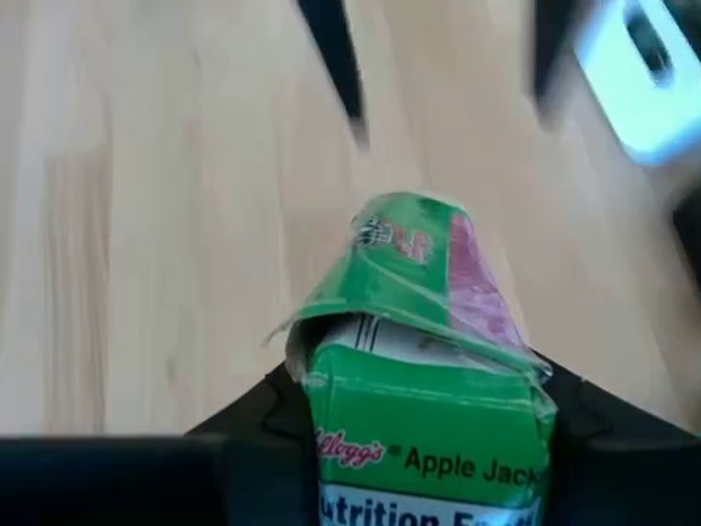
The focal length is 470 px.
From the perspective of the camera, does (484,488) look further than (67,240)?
No

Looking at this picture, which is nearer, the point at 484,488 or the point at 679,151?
the point at 484,488

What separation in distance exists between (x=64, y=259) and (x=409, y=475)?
0.247 m

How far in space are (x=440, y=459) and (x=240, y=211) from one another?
0.781ft

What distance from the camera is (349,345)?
0.071 meters

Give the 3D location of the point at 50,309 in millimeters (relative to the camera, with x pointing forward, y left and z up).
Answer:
(242, 150, -23)

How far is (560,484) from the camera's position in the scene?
0.064 m

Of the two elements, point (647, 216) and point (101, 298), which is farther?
point (647, 216)

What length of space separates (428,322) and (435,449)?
1.8 cm

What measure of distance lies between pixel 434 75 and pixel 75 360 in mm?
296

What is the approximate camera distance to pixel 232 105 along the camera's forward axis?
30.6 cm

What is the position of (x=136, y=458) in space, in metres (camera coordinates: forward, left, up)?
(0.035, 0.015, -0.014)

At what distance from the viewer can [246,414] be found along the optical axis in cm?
6.5

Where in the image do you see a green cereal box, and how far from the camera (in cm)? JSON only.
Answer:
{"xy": [412, 364], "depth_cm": 6.7}

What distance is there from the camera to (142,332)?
0.246 metres

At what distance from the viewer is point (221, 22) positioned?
0.329 meters

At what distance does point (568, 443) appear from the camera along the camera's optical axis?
0.201ft

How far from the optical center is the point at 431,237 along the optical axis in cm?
9.4
